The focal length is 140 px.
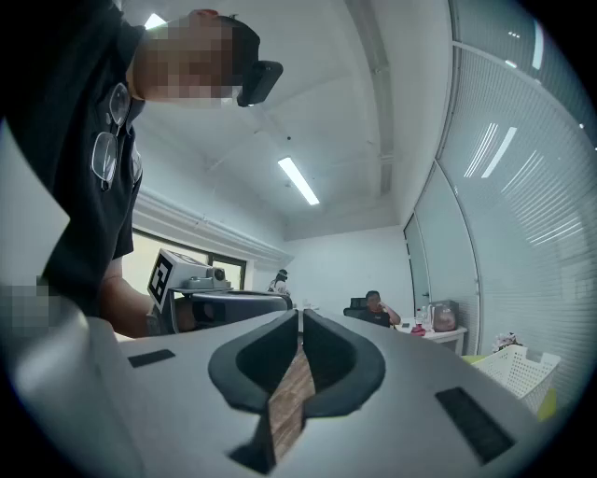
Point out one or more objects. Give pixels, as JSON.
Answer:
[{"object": "white basket", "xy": [518, 371]}]

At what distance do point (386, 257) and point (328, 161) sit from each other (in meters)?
2.30

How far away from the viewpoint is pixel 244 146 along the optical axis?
205.1 centimetres

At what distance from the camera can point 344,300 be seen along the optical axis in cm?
287.9

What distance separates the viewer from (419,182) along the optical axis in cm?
147.7

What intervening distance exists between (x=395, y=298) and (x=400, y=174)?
7.850 feet

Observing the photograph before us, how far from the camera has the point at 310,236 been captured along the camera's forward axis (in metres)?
3.76

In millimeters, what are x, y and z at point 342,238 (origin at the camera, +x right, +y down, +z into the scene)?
(1027, -28, 3322)

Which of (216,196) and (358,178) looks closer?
(216,196)

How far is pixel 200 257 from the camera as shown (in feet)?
7.45

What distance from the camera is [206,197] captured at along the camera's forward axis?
2106 mm

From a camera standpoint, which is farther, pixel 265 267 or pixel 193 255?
pixel 265 267

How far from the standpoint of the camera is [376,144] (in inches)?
73.49

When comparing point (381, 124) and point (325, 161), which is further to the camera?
point (325, 161)

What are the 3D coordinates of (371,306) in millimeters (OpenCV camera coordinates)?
(949, 891, 1655)

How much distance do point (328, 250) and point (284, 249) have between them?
1.33m

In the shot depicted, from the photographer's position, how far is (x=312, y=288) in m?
3.29

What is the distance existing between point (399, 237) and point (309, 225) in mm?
2276
